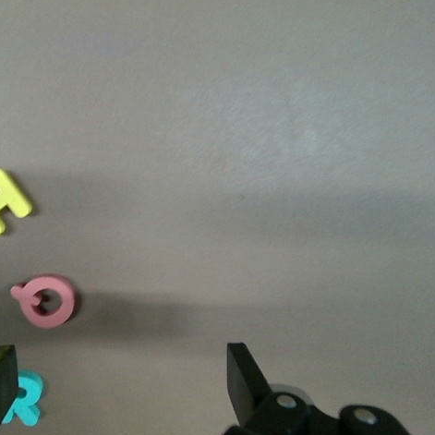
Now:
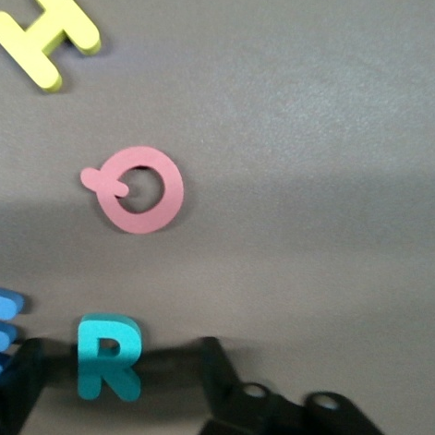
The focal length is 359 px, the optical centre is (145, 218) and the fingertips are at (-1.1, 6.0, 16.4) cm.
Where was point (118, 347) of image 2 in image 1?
[25, 393]
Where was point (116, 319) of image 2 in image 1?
[26, 375]
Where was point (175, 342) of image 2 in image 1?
[64, 392]
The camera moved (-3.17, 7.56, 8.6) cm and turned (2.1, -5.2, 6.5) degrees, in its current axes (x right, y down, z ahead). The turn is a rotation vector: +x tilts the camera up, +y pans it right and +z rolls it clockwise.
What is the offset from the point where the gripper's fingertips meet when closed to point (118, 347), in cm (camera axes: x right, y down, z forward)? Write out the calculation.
In image 1: (25, 393)
Lens distortion: small
Without the rotation = (25, 393) rotated by (-2.1, 5.2, -6.5) degrees = (79, 416)
Parallax in y = 416 - 347 = 69 px
Pixels from centre = 416 - 218 = 198 px
Depth = (focal length * move down - pixels from centre * move ahead) / parallax = (359 * 7.56 - 198 * 8.6) / 69 = (2714.04 - 1702.8) / 69 = 1011.24 / 69 = 14.7 cm
Right of the camera = (x - centre x) * depth / focal length = (118 - 145) * 14.7 / 359 = -1.1 cm
Down from the camera = (y - centre y) * depth / focal length = (347 - 218) * 14.7 / 359 = 5.3 cm
Offset = (right, down, depth) - fingertips = (-1.1, 5.3, 14.7) - (-1.1, 6.0, 16.4) = (0.0, -0.7, -1.7) cm
If I closed now, would that point be between the fingertips? yes
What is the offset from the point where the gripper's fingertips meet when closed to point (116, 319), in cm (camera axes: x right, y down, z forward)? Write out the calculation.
In image 1: (26, 375)
Lens distortion: small
Without the rotation = (26, 375) rotated by (-2.1, 5.2, -6.5) degrees = (78, 398)
Parallax in y = 398 - 319 = 79 px
Pixels from centre = 398 - 218 = 180 px
Depth = (focal length * move down - pixels from centre * move ahead) / parallax = (359 * 7.56 - 180 * 8.6) / 79 = (2714.04 - 1548) / 79 = 1166.04 / 79 = 14.8 cm
Right of the camera = (x - centre x) * depth / focal length = (116 - 145) * 14.8 / 359 = -1.2 cm
Down from the camera = (y - centre y) * depth / focal length = (319 - 218) * 14.8 / 359 = 4.2 cm
Offset = (right, down, depth) - fingertips = (-1.2, 4.2, 14.8) - (-1.1, 6.0, 16.4) = (-0.1, -1.8, -1.6) cm
If I closed now, would that point be between the fingertips? no
